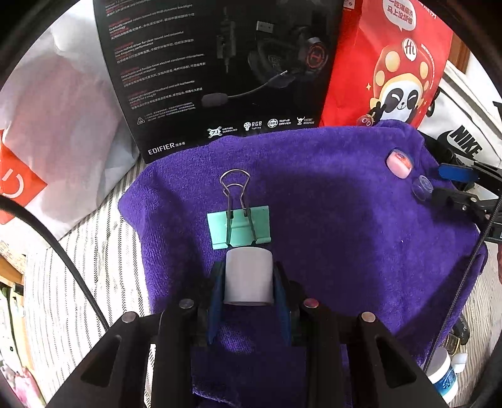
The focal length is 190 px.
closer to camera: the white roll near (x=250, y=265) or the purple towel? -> The white roll.
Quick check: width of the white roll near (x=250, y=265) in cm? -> ~2.6 cm.
